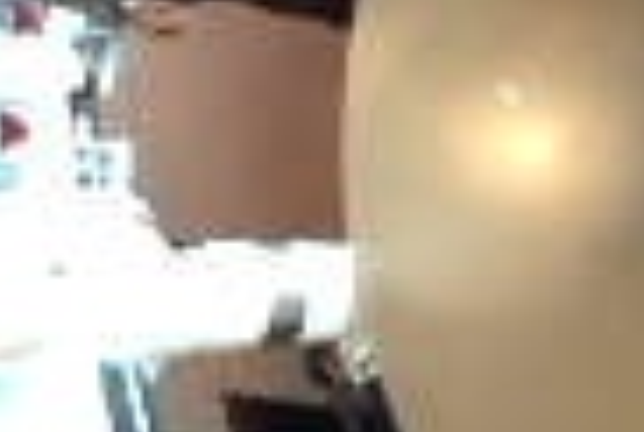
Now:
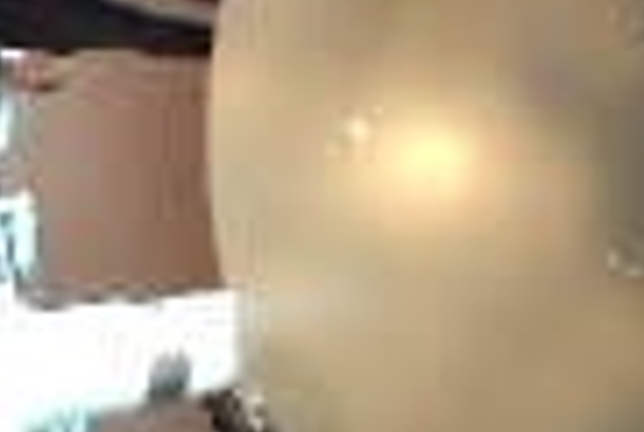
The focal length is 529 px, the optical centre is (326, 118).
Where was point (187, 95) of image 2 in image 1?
[300, 51]
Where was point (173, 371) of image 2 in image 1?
[294, 315]
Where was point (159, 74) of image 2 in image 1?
[273, 29]
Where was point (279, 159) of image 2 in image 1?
[418, 117]
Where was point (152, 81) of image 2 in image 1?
[265, 35]
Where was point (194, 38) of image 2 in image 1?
out of view
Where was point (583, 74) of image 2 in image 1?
out of view
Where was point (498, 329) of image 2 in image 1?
[629, 302]
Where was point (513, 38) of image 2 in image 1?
out of view
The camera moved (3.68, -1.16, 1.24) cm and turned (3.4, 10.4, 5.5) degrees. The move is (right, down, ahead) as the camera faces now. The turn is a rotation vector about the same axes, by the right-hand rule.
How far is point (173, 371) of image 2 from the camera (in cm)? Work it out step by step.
Match in image 1: (294, 315)
Lens distortion: too large to triangulate
Depth by eye ~ 42.6 cm
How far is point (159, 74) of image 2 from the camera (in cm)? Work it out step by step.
Match in image 1: (273, 29)
Lens distortion: small
Without the rotation = (273, 29) rotated by (-3.4, -10.4, -5.5) degrees = (167, 69)
Disparity in x = 167 - 159 = 8 px, too small to triangulate
Depth by eye ~ 221.1 cm
